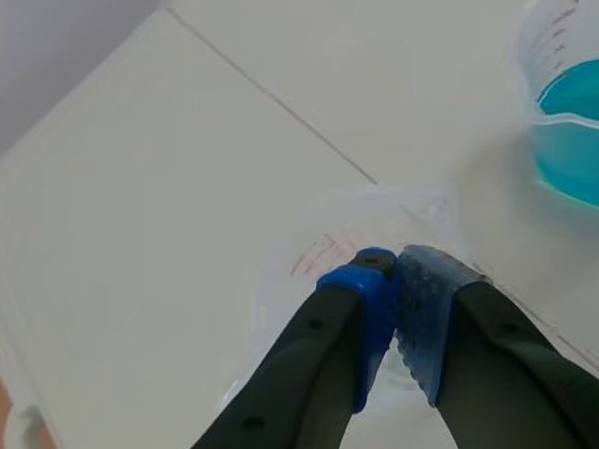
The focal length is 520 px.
<question>Which has more distance from the camera: the spot at column 140, row 1 or the spot at column 268, row 447?</question>
<answer>the spot at column 140, row 1</answer>
<question>What is the depth value of the spot at column 233, row 288?</question>
<answer>I'd say 0.331 m.</answer>
<question>How much is the distance from the spot at column 140, row 1 to the spot at column 356, row 134?</question>
<answer>I get 0.398 m.</answer>
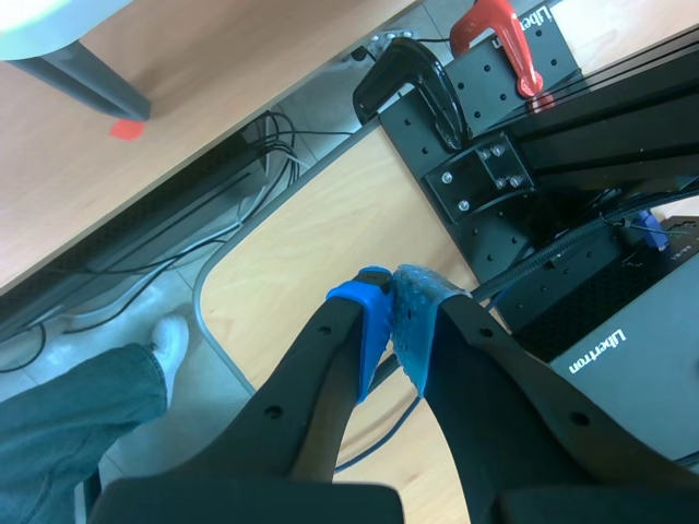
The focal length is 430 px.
<question>Which has more distance from the camera: the spot at column 131, row 121 or the spot at column 565, row 268?</question>
<answer>the spot at column 565, row 268</answer>
<question>What is the depth value of the spot at column 283, row 174?</question>
<answer>I'd say 1.026 m.</answer>
<question>How much is the distance from the spot at column 675, row 71 to the spot at column 283, row 174?</question>
<answer>I get 0.898 m.</answer>
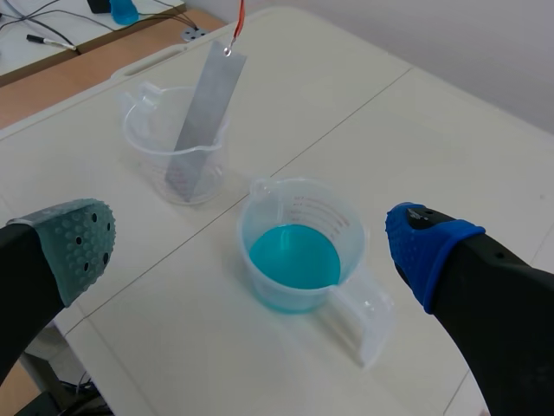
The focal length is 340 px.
<question>Which has more distance from the camera: the spot at column 200, row 198 or the spot at column 248, row 392?</question>
<answer>the spot at column 200, row 198</answer>
<question>What is the depth value of the spot at column 201, row 91?</question>
<answer>I'd say 0.319 m.</answer>
<question>How much is the distance from the spot at column 276, row 396 to the spot at column 21, row 128?</question>
<answer>I get 0.409 m.</answer>
